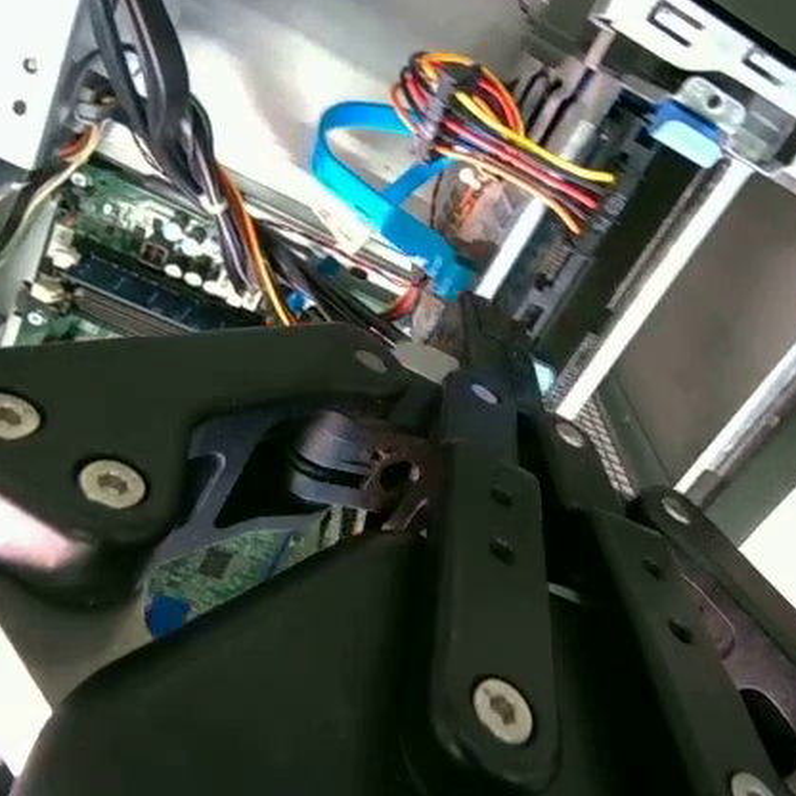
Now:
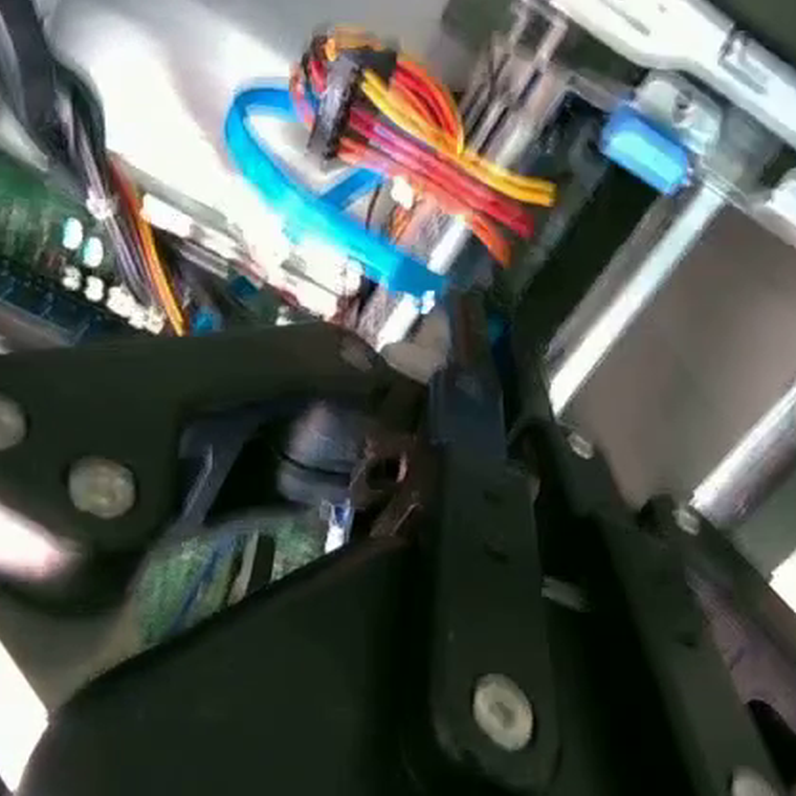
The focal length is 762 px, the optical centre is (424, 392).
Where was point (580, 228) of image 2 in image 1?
[638, 198]
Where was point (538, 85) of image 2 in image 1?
[593, 82]
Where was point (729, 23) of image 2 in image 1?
[749, 37]
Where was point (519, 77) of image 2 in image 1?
[574, 74]
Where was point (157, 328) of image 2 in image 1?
[253, 305]
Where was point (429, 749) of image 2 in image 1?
on the gripper
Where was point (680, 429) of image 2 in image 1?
[719, 368]
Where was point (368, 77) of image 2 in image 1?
[459, 87]
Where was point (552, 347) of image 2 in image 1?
[613, 298]
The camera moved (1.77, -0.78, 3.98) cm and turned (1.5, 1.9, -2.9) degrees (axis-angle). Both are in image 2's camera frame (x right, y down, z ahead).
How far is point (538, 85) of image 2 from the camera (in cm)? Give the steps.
In image 1: (593, 82)
Lens distortion: small
Corrected for the turn = (593, 82) rotated by (-1.5, -1.9, 2.9) degrees = (580, 115)
Shift in x = 580 - 538 = 42 px
Pixels from centre = 580 - 424 = 156 px
Depth = (focal length × move right - pixels from centre × move ahead) / shift = (762 × 1.77 - 156 × 3.98) / 42 = (1348.74 - 620.88) / 42 = 727.86 / 42 = 17.3 cm
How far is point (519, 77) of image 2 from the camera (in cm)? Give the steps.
In image 1: (574, 74)
Lens distortion: small
Corrected for the turn = (574, 74) rotated by (-1.5, -1.9, 2.9) degrees = (562, 106)
Shift in x = 562 - 519 = 43 px
Pixels from centre = 562 - 424 = 138 px
Depth = (focal length × move right - pixels from centre × move ahead) / shift = (762 × 1.77 - 138 × 3.98) / 43 = (1348.74 - 549.24) / 43 = 799.5 / 43 = 18.6 cm
